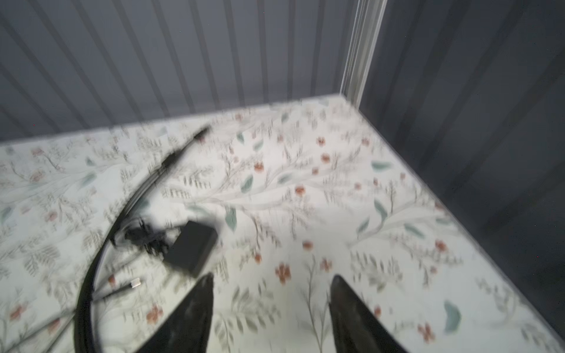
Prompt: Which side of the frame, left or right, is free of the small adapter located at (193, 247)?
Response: right

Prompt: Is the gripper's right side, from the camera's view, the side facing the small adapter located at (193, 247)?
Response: no

